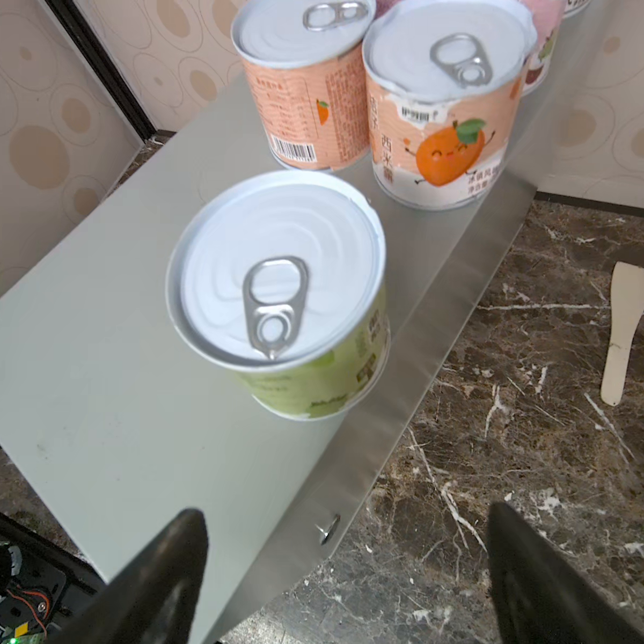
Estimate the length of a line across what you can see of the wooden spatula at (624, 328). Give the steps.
Physical span ~ 21.0 cm
Opposite edges: (615, 405), (633, 265)
Span in the image = sqrt((633 - 615)**2 + (405 - 265)**2) = 141 px
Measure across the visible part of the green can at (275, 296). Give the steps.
Physical span ~ 7.1 cm
Opposite edges: (167, 301), (384, 291)
Span in the image = sqrt((384 - 167)**2 + (301 - 291)**2) = 217 px
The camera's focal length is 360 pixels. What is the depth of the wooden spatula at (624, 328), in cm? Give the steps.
Depth = focal length * physical span / span in the image = 360 * 21.0 / 141 = 53.6 cm
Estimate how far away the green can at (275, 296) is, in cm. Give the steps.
Depth = focal length * physical span / span in the image = 360 * 7.1 / 217 = 11.8 cm
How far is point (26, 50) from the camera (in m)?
0.634
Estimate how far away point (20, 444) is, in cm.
17.3
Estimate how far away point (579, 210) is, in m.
0.602
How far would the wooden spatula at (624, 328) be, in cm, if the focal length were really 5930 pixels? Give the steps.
Depth = focal length * physical span / span in the image = 5930 * 21.0 / 141 = 883.2 cm
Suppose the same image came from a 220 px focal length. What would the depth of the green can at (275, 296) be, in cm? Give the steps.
Depth = focal length * physical span / span in the image = 220 * 7.1 / 217 = 7.2 cm
